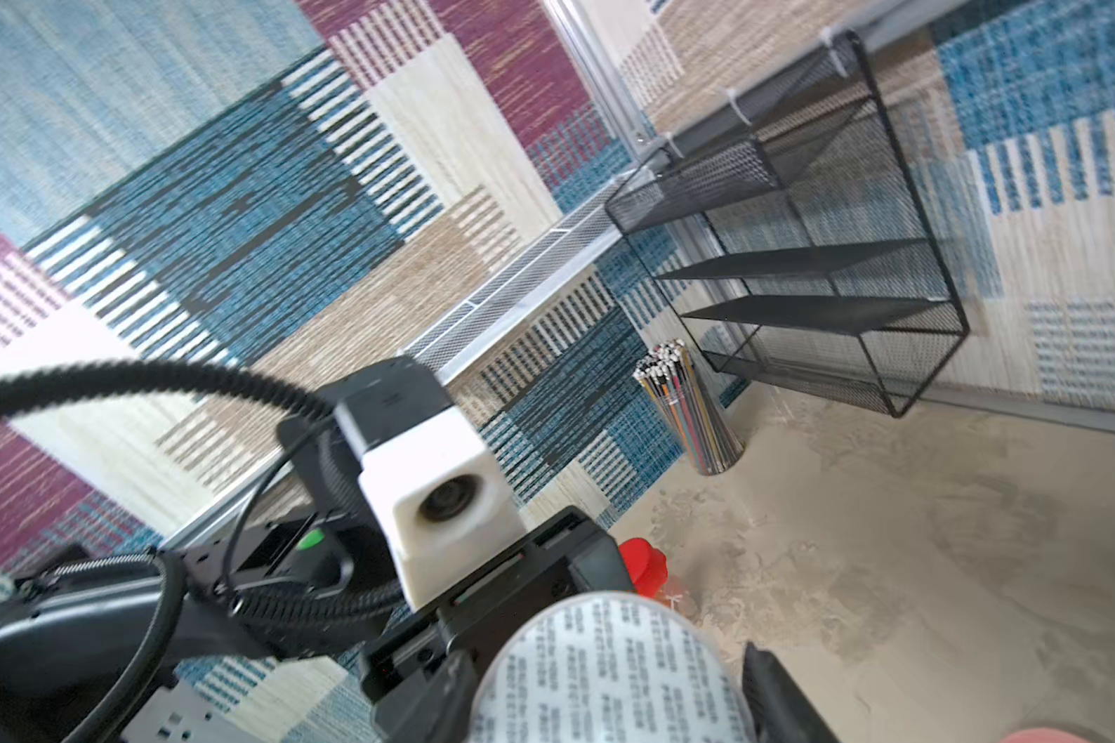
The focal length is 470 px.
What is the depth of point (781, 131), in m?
0.500
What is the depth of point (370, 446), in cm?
13.0
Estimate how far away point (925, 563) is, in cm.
44.0
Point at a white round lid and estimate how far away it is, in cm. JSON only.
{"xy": [611, 735], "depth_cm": 8.1}
